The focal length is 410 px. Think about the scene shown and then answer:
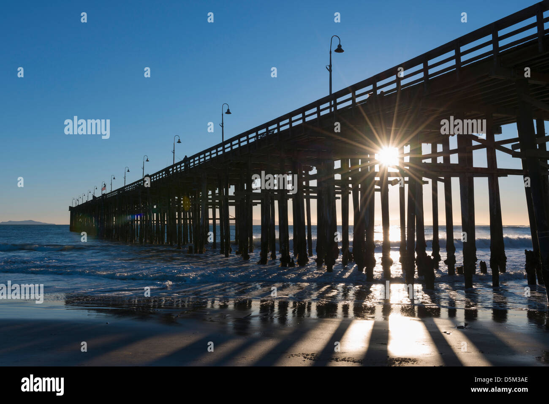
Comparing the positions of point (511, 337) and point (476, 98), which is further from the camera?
point (476, 98)

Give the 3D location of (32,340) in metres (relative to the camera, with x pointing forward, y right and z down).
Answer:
(6.34, -3.77, 2.15)

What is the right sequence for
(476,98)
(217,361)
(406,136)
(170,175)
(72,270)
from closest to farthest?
(217,361), (476,98), (406,136), (72,270), (170,175)

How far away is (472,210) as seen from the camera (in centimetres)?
1241

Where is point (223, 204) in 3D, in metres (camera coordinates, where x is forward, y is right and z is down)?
(26.05, -3.28, 0.16)

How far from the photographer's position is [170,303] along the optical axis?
10.3 m

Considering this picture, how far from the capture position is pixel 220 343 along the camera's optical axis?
600 cm

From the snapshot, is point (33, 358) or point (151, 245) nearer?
point (33, 358)

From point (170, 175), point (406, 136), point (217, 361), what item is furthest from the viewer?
point (170, 175)

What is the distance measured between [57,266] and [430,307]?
1881 centimetres

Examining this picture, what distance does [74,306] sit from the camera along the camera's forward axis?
9875 mm

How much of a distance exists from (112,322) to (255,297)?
4.23 metres

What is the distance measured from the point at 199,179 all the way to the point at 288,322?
2487 centimetres

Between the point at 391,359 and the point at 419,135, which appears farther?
the point at 419,135

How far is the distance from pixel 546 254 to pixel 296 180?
10.6m

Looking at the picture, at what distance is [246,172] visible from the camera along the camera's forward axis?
22.8 m

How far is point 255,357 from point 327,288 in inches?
313

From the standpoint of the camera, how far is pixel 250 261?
22578 mm

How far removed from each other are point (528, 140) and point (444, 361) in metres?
6.34

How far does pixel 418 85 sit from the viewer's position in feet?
37.4

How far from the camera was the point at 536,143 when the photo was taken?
30.0ft
